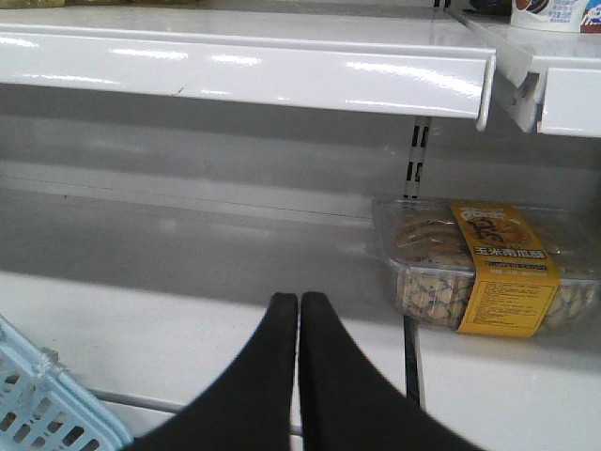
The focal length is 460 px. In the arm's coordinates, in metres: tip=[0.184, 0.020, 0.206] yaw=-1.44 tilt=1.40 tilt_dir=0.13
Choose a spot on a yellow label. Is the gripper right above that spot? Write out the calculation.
Yellow label: pixel (516, 284)
Spot straight below the gripper: below the image
Offset right in the image ≈ 0.203 m
Offset up in the image ≈ 0.238 m
Image right, in the arm's axes = (cos(yaw), sin(yaw)) = (cos(-1.44), sin(-1.44)) = (0.130, -0.991)
Image up, in the arm's axes = (-sin(yaw), cos(yaw)) = (0.991, 0.130)
Move = offset right · image right + offset up · image up = 0.203 · (0.130, -0.991) + 0.238 · (0.991, 0.130) = (0.262, -0.170) m
Goal = tip + move = (0.184, 0.020) + (0.262, -0.170) = (0.446, -0.150) m
Distance to move = √(0.262² + (-0.170)²) = 0.312 m
Lined up (within 0.02 m)? 0.312 ≥ 0.02, so no
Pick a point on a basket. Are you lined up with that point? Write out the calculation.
Basket: pixel (49, 413)
Spot straight below the gripper: below the image
Offset right in the image ≈ -0.186 m
Offset up in the image ≈ 0.142 m
Image right, in the arm's axes = (cos(yaw), sin(yaw)) = (cos(-1.44), sin(-1.44)) = (0.130, -0.991)
Image up, in the arm's axes = (-sin(yaw), cos(yaw)) = (0.991, 0.130)
Move = offset right · image right + offset up · image up = -0.186 · (0.130, -0.991) + 0.142 · (0.991, 0.130) = (0.117, 0.203) m
Goal = tip + move = (0.184, 0.020) + (0.117, 0.203) = (0.301, 0.223) m
Distance to move = √(0.117² + 0.203²) = 0.234 m
Lined up (within 0.02 m)? 0.234 ≥ 0.02, so no
